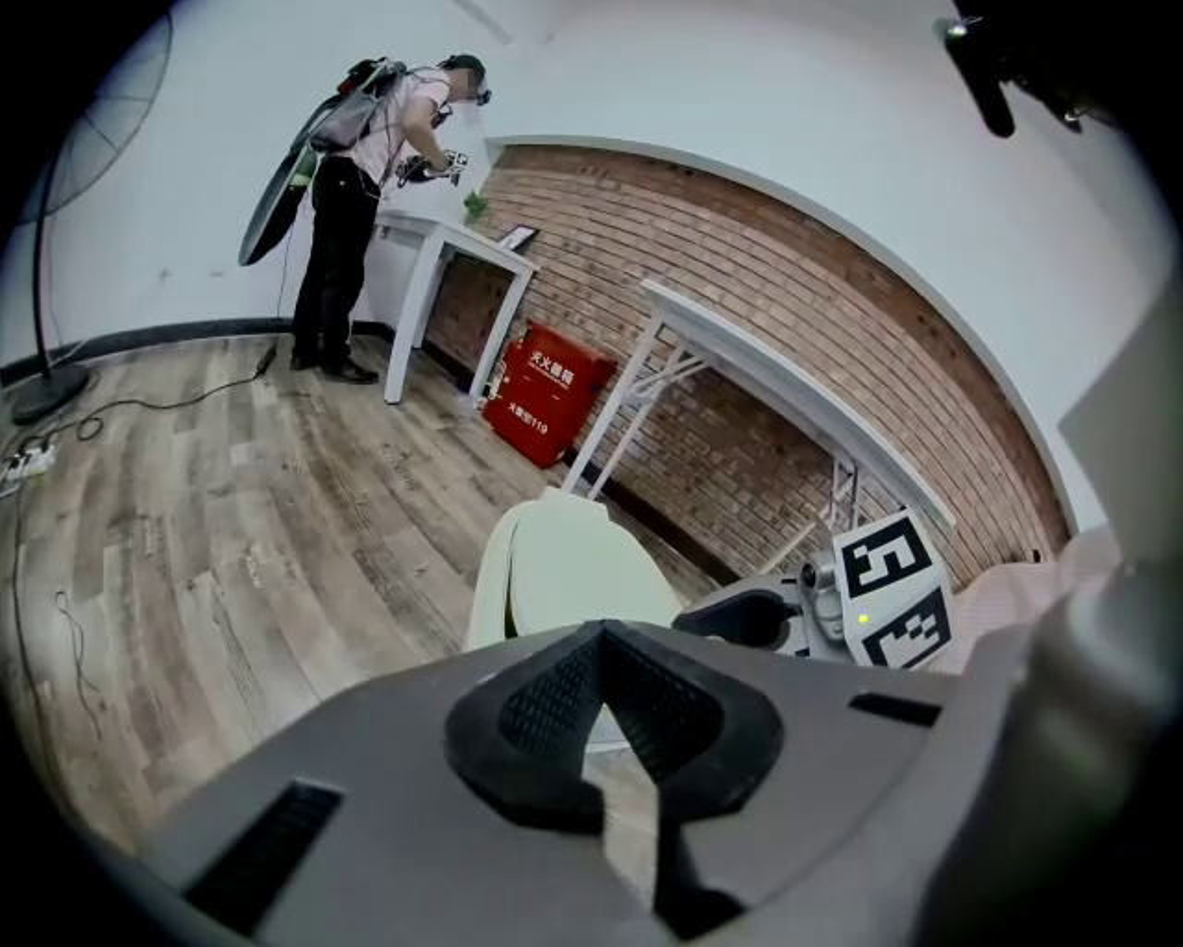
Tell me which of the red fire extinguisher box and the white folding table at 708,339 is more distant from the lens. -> The red fire extinguisher box.
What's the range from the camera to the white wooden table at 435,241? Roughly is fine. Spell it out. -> Seventy-three centimetres.
